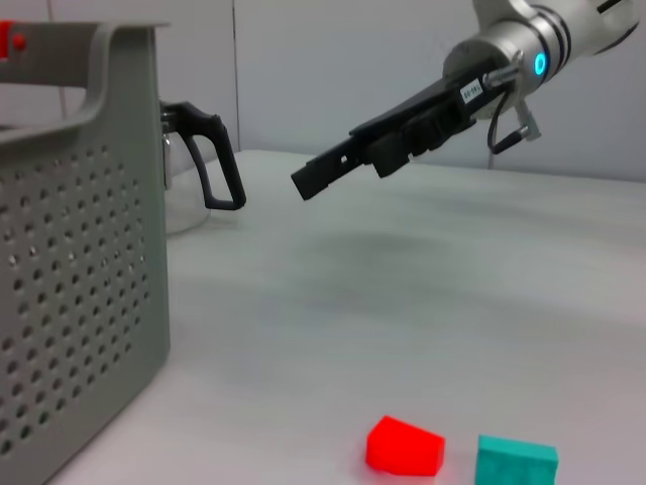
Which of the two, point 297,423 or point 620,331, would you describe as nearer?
point 297,423

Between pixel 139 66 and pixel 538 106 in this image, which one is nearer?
pixel 139 66

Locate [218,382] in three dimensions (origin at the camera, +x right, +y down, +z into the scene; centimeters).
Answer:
(-5.7, 7.9, 35.7)

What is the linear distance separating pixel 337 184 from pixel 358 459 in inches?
19.95

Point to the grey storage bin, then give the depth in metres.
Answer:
(71,304), 0.267 metres

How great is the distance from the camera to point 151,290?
33.1 centimetres

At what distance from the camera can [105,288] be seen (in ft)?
0.950

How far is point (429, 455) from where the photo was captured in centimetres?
28.2

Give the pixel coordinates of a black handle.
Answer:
[207, 163]

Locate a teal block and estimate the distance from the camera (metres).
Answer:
(517, 466), 0.257 metres

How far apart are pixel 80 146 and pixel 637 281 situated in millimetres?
430

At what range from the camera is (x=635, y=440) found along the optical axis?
311 millimetres

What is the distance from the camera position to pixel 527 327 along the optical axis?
0.420m

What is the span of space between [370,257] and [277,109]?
1.566 ft

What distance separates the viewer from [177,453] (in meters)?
0.300

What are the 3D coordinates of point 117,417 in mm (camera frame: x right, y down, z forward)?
(-104, 90, 324)

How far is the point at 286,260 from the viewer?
0.533 m

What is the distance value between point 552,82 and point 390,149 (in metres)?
0.561

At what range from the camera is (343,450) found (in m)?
0.302

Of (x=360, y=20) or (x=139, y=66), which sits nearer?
(x=139, y=66)

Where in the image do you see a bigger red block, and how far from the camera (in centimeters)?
(404, 447), 28.5 centimeters
